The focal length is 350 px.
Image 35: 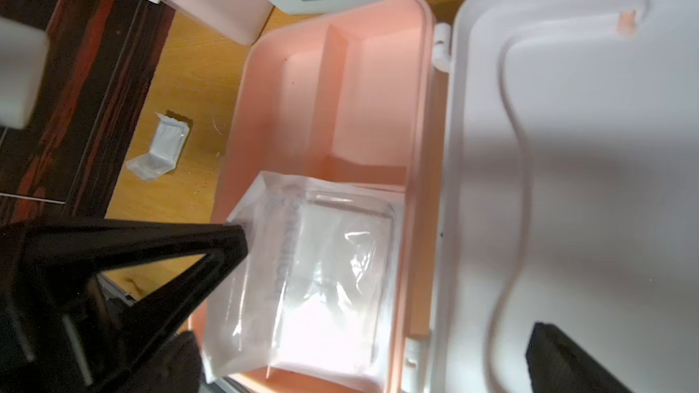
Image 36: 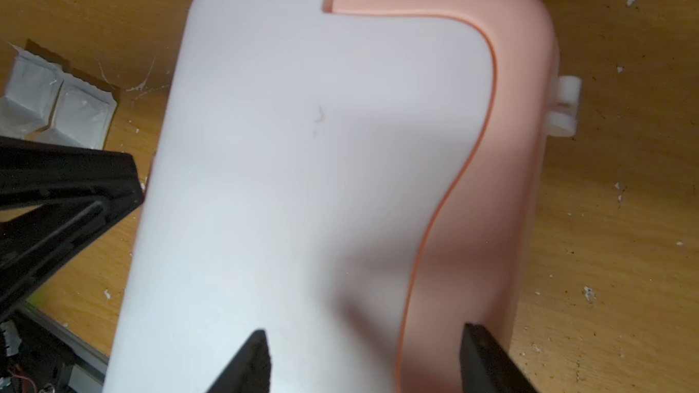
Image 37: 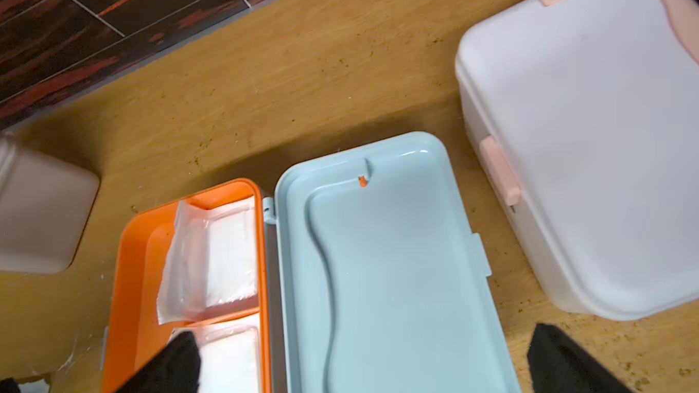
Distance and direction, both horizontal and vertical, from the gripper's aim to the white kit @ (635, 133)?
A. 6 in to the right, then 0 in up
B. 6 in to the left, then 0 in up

A

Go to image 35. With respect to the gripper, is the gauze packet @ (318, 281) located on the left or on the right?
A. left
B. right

A

